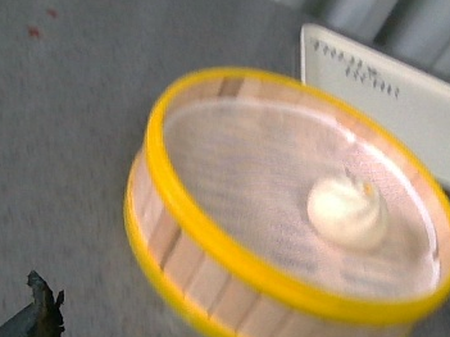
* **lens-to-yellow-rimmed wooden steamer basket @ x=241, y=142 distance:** 37.6 cm
